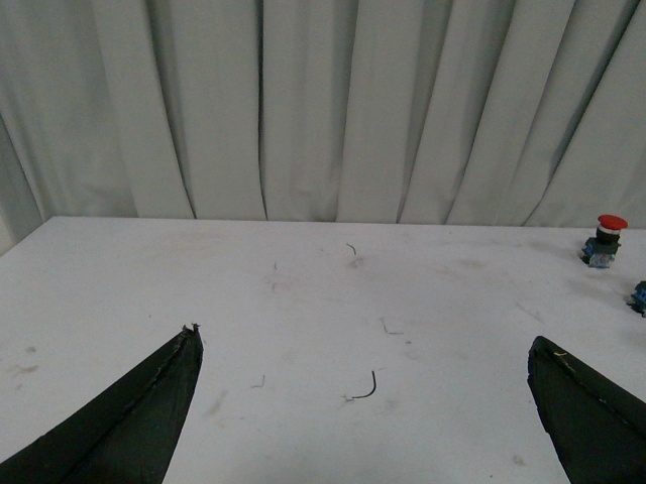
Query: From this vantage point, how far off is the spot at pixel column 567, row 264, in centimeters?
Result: about 61.9 cm
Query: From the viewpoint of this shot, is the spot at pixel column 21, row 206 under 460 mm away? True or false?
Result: false
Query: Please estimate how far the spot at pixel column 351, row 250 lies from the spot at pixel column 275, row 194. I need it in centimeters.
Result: about 15.9 cm
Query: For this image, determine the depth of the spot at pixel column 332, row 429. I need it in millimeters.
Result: about 365 mm
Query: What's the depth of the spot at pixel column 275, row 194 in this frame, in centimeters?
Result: about 66.6 cm
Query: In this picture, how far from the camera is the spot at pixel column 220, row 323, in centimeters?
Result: about 48.1 cm
